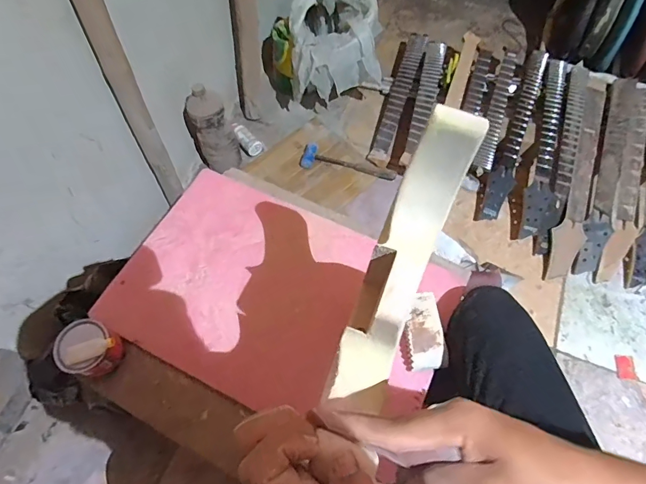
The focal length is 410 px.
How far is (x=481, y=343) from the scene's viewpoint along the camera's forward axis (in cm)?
54.9

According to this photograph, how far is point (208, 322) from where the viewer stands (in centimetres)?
67.2

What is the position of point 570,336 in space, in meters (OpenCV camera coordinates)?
(0.635, 0.241, 1.038)

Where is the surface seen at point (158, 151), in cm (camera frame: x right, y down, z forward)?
(-40.3, -22.4, 101.4)

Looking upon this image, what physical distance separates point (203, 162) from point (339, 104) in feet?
1.675

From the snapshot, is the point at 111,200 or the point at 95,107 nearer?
the point at 95,107

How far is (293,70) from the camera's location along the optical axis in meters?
1.211

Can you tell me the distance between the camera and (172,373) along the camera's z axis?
2.091 feet

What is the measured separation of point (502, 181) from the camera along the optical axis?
3.851ft

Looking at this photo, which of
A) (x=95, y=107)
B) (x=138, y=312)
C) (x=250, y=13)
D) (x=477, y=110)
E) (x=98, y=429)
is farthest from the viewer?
(x=477, y=110)

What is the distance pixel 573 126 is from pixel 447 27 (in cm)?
68.5

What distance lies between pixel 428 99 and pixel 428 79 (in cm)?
10.1

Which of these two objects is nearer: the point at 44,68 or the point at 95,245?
the point at 44,68

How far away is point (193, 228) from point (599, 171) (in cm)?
111.9

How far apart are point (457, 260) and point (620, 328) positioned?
437mm

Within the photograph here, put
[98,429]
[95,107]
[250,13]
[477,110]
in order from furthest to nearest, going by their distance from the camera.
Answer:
1. [477,110]
2. [250,13]
3. [98,429]
4. [95,107]

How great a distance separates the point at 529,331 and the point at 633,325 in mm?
704

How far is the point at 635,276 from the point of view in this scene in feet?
3.535

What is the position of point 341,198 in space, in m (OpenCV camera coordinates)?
(0.058, -0.138, 1.294)

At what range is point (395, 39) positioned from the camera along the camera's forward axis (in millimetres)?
1537

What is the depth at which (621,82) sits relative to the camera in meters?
1.236

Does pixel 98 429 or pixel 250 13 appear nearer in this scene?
pixel 98 429

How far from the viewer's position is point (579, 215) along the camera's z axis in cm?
111.4
